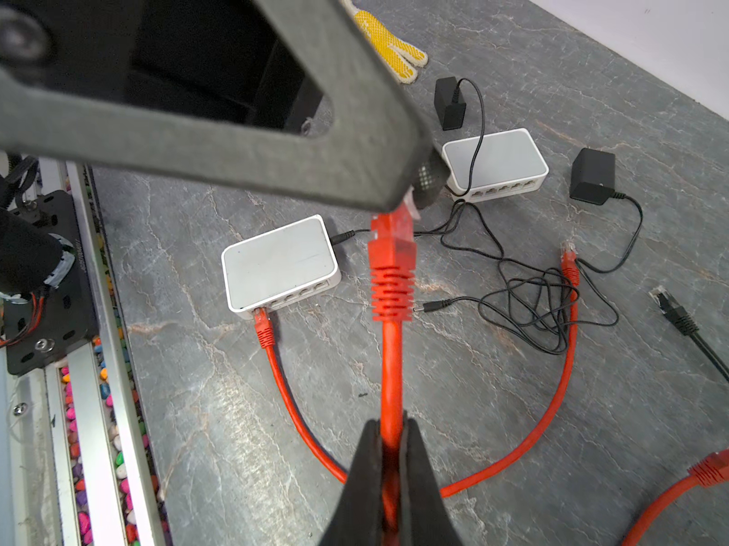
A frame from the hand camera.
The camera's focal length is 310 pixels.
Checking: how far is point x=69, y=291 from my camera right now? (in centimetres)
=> 32.4
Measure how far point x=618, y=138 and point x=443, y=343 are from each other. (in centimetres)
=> 33.2
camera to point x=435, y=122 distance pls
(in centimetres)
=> 39.0
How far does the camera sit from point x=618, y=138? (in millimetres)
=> 350
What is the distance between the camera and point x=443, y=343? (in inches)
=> 10.8
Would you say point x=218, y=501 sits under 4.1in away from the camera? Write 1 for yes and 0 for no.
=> 0
